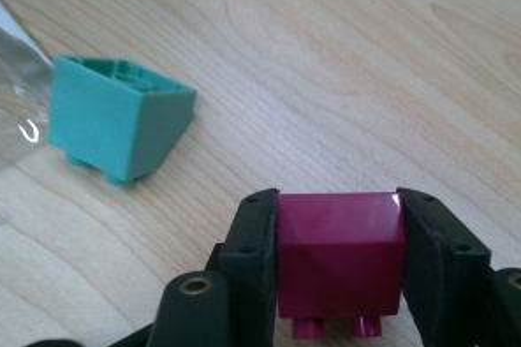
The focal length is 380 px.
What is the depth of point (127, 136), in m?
0.115
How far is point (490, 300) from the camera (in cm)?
6.6
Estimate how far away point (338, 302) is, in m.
0.086
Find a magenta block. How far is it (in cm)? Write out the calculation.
Position in the image: (338, 229)
Endpoints: (340, 195), (342, 318)
Span in the image = √((342 - 340)² + (318 - 195)²) = 123 px
Real span ≈ 2.8 cm
Depth = focal length × real span / span in the image = 380 × 2.8 / 123 = 8.7 cm
